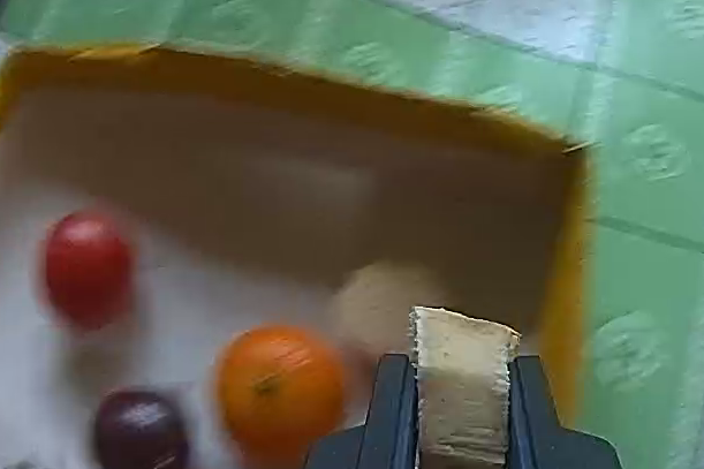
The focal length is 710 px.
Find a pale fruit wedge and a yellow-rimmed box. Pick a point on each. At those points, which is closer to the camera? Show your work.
Pale fruit wedge: at (461, 408), depth ≈ 10.9 cm
Yellow-rimmed box: at (96, 68), depth ≈ 19.3 cm
Depths: 10.9 < 19.3
Closer: pale fruit wedge
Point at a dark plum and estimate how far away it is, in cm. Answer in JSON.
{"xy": [139, 437], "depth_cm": 15.9}
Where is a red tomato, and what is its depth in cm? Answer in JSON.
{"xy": [86, 267], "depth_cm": 17.3}
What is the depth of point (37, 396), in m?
0.18
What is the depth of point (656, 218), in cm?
22.1
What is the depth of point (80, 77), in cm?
19.9
